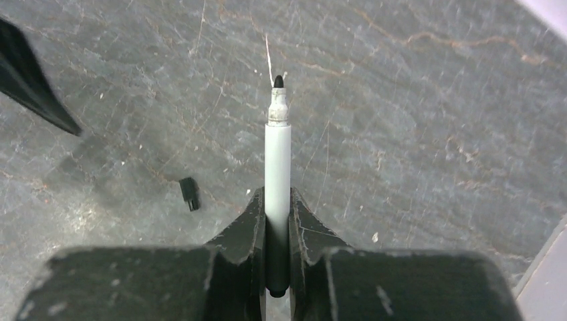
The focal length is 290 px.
In camera coordinates, pixel <394, 27> has a depth of 36.2cm.
In the real scene, pixel <232, 179> and pixel <71, 31> are separated by 24.7cm, point to point.
The distance of pixel <531, 128> from pixel <122, 61> is about 49.0cm.
The Euclidean distance from pixel <188, 290> to pixel <191, 205> measures 27.1cm.
For pixel <232, 179> versus pixel <188, 290>, closer to the camera is pixel <188, 290>.
From where the picture was taken, pixel <531, 128> is about 35.1cm away.
